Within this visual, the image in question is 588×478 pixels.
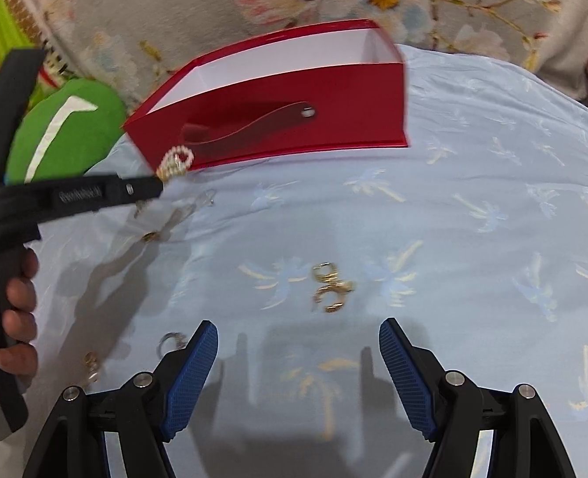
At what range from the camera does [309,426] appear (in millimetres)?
112

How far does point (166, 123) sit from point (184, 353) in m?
0.266

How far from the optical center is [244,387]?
0.133m

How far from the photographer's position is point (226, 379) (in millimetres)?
138

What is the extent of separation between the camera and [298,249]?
192 millimetres

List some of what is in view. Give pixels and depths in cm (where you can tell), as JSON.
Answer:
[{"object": "silver ring", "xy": [172, 340]}, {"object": "blue cloth", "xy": [495, 245], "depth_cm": 15.6}, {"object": "bracelet", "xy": [176, 163]}, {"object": "red box", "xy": [298, 105], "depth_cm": 23.4}]

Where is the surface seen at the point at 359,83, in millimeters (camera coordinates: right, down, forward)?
(57, -139, 209)

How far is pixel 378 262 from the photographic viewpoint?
0.556 feet

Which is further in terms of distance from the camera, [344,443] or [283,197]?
[283,197]

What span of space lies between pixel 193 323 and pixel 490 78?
20.81 inches

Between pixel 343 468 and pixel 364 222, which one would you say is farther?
pixel 364 222

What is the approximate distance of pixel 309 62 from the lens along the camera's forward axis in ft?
1.301

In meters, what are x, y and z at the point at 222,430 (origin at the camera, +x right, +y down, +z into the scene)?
(-0.039, 0.103, 0.117)

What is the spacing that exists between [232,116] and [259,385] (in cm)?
24.1

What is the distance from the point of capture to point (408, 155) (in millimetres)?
241

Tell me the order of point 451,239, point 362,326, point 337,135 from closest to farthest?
1. point 362,326
2. point 451,239
3. point 337,135

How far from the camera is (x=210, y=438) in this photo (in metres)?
0.115

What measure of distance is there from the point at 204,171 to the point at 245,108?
0.093 meters
